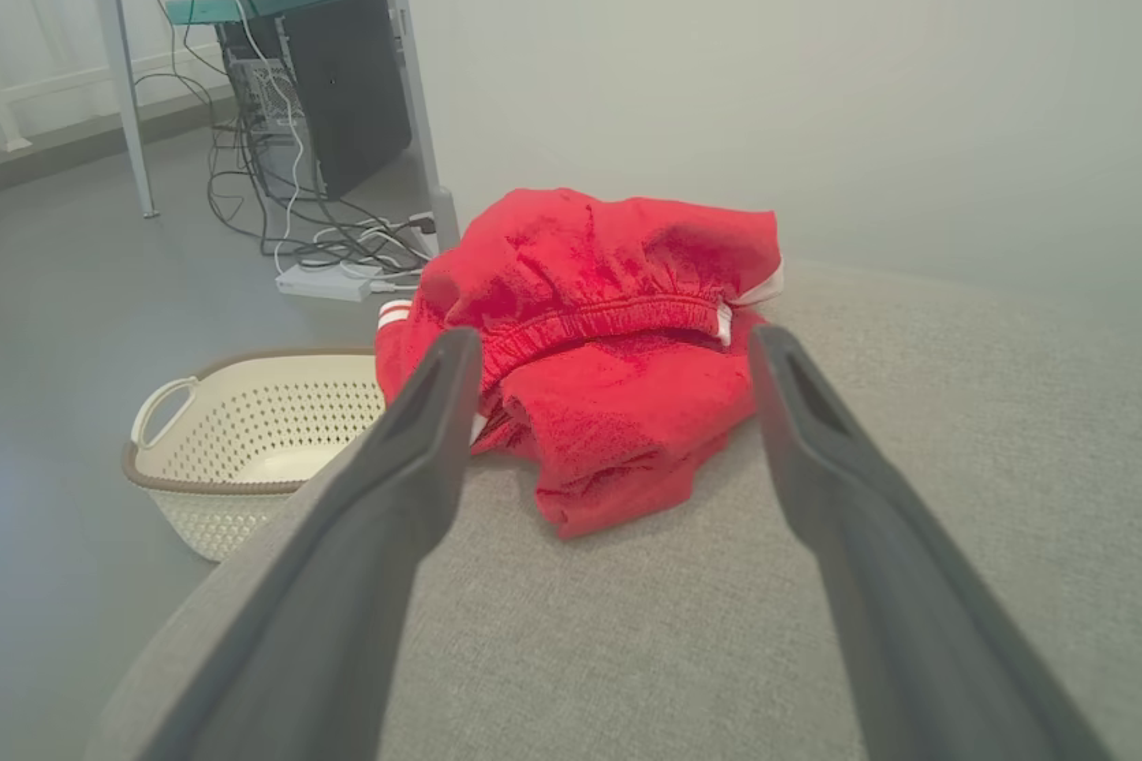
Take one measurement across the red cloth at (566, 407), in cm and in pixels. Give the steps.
Physical span ≈ 15.0 cm
Endpoints: (553, 522), (592, 198)
Span in the image = √((592 − 553)² + (522 − 198)²) = 326 px
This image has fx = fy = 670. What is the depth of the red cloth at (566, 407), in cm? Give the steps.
Distance = focal length × physical span ÷ span in the image = 670 × 15.0 ÷ 326 = 30.8 cm
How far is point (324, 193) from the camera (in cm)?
144.5
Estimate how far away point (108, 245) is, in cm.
131.7
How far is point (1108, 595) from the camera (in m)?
0.25
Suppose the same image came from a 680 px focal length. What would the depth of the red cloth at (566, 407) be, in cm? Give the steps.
Distance = focal length × physical span ÷ span in the image = 680 × 15.0 ÷ 326 = 31.3 cm
